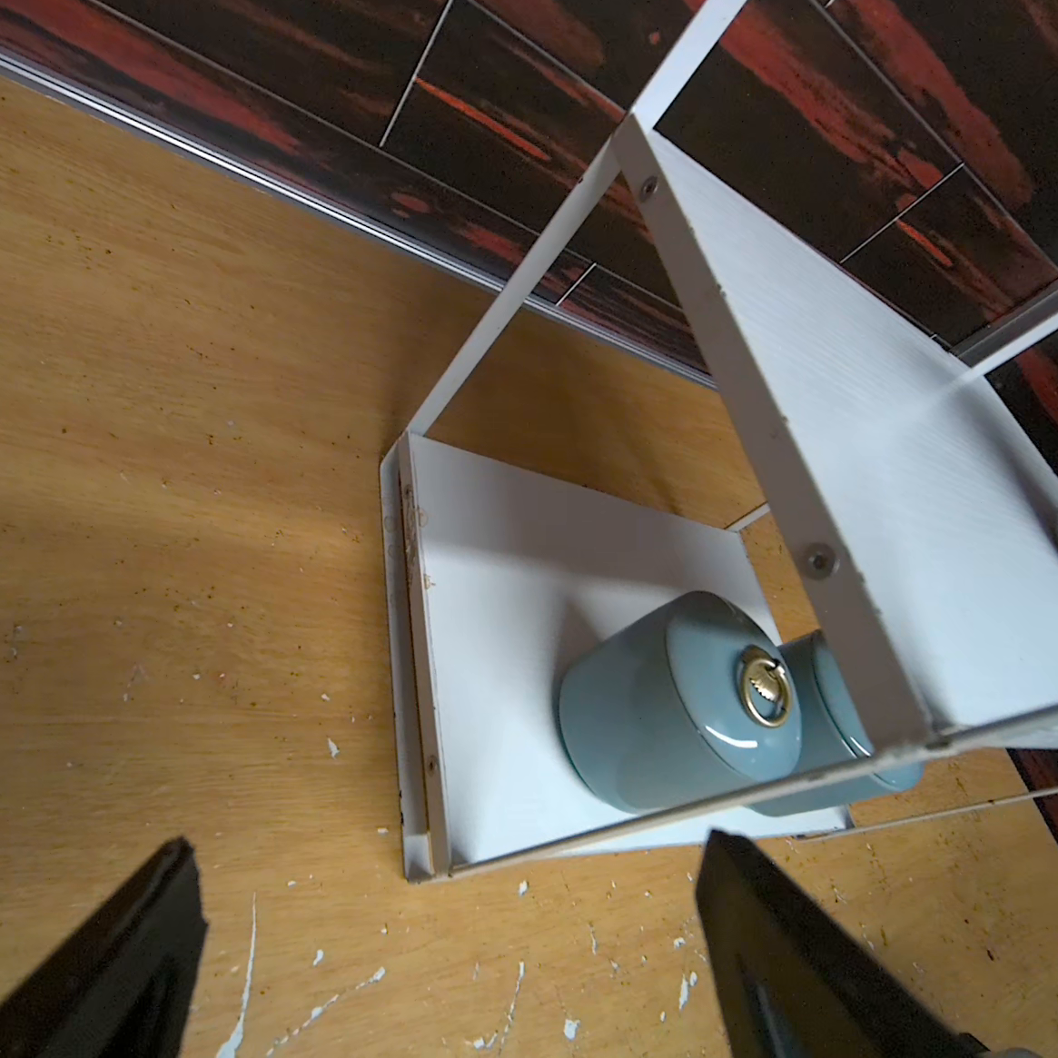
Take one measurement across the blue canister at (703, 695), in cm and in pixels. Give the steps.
Physical span: about 9.5 cm
Endpoints: (563, 741), (785, 669)
Span in pixels = sqrt((785 - 563)^2 + (741 - 669)^2) = 233 px
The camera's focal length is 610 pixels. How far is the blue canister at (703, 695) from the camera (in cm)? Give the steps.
Depth = focal length * physical span / span in pixels = 610 * 9.5 / 233 = 24.9 cm
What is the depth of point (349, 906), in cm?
23.7
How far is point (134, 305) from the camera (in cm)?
32.2
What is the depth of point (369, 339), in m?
0.408
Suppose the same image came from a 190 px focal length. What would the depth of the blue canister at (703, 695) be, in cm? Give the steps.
Depth = focal length * physical span / span in pixels = 190 * 9.5 / 233 = 7.7 cm
